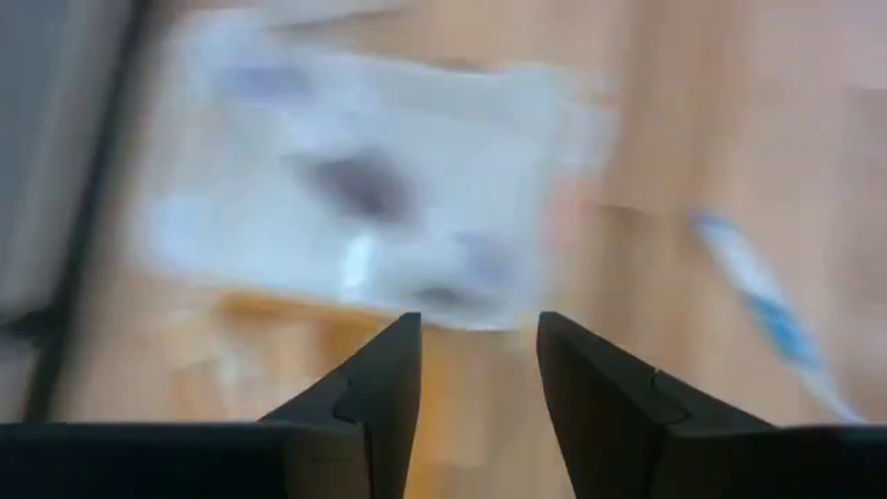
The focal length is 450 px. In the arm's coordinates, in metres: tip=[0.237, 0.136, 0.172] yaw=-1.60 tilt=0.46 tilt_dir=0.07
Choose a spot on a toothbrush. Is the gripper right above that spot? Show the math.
Toothbrush: at (753, 279)
Where the gripper would land: (477, 315)
Gap right in the picture ≈ 0.181 m
Gap up in the picture ≈ 0.023 m
Picture right, in the arm's axes = (cos(yaw), sin(yaw)) = (cos(-1.60), sin(-1.60)) = (-0.029, -1.000)
Picture up, in the arm's axes = (-sin(yaw), cos(yaw)) = (1.000, -0.029)
Move = gap right * picture right + gap up * picture up = 0.181 * (-0.029, -1.000) + 0.023 * (1.000, -0.029) = (0.018, -0.182) m
Goal = tip + move = (0.237, 0.136) + (0.018, -0.182) = (0.255, -0.046) m
Length of the move = sqrt(0.018^2 + (-0.182)^2) = 0.183 m
Lined up (within 0.02 m)? 0.183 >= 0.02, so no
